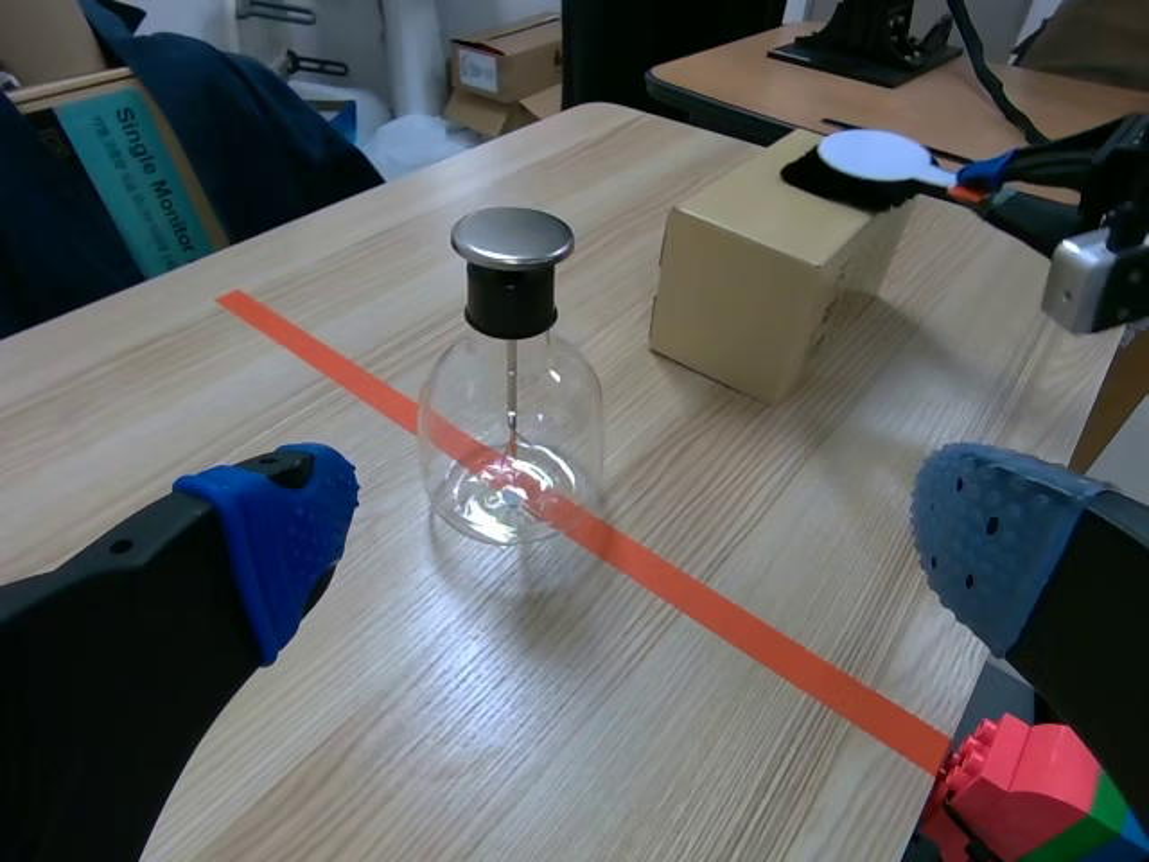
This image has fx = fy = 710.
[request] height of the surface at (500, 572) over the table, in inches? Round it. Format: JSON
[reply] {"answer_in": 0}
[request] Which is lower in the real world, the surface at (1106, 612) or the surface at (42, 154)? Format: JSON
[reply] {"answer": "surface at (42, 154)"}
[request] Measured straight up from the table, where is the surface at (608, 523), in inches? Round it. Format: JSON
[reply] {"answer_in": 0}
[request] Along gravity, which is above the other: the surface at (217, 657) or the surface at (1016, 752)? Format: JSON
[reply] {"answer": "surface at (217, 657)"}
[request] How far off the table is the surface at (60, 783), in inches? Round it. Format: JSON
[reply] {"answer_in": 9}
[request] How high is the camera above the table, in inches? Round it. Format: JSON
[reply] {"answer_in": 12}
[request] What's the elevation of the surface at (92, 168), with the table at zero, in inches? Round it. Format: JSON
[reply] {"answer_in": 2}
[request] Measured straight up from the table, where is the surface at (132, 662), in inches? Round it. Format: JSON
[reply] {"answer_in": 9}
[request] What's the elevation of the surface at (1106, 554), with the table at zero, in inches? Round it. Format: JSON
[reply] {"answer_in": 9}
